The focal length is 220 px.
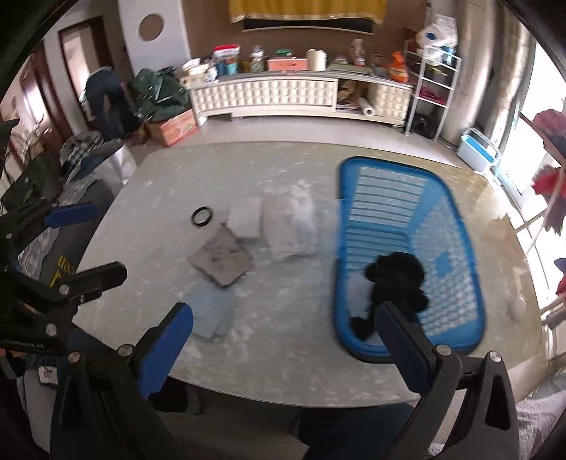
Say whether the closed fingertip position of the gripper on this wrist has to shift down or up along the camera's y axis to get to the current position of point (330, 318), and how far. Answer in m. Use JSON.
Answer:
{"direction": "down", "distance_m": 0.074}

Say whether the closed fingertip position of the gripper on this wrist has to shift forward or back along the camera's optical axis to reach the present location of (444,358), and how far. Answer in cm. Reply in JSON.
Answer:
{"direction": "back", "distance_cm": 7.4}

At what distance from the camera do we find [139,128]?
1425 mm

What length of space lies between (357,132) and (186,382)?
1.634 metres

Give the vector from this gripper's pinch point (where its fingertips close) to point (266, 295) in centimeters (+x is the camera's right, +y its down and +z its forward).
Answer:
(-2.8, 4.5, 18.5)

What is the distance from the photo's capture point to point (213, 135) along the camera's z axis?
1.392m

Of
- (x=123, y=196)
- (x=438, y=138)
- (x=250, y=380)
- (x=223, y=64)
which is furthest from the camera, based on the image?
(x=438, y=138)

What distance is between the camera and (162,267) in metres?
0.346

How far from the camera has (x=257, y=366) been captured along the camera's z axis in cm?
25.6

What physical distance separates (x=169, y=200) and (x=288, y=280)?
331 millimetres

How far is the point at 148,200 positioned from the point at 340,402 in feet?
1.855

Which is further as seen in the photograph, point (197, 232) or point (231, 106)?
point (231, 106)

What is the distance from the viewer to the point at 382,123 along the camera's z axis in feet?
4.795

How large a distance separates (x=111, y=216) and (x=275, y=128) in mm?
1261

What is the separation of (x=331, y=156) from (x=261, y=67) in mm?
1197

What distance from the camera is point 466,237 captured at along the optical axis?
20.1 centimetres

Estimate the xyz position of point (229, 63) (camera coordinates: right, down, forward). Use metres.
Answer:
(-0.395, -1.256, 1.110)

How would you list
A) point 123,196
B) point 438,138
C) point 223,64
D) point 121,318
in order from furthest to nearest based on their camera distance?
point 438,138 → point 223,64 → point 123,196 → point 121,318

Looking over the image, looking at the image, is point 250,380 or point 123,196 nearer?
point 250,380

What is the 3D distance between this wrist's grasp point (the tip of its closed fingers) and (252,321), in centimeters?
18.7

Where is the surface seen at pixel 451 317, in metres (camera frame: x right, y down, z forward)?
(0.203, 0.093, 0.192)

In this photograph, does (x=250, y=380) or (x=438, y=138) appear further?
(x=438, y=138)

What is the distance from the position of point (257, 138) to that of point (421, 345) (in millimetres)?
1467

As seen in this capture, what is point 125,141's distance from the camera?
1.608m

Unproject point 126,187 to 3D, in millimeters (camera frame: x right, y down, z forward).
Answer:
(-463, -156, 492)

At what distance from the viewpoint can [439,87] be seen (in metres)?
1.033

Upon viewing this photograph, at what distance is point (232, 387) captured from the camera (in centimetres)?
23.8
